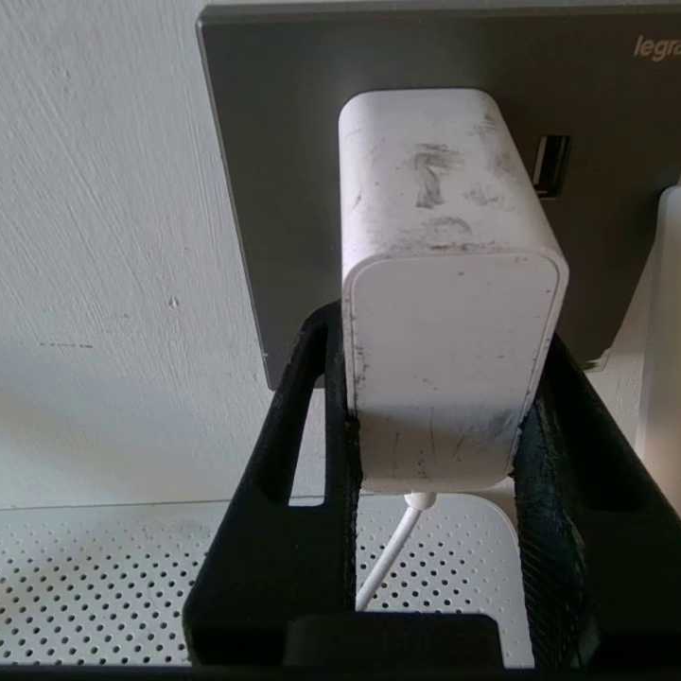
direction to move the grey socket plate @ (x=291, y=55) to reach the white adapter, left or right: right
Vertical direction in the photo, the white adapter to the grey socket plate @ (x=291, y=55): up.
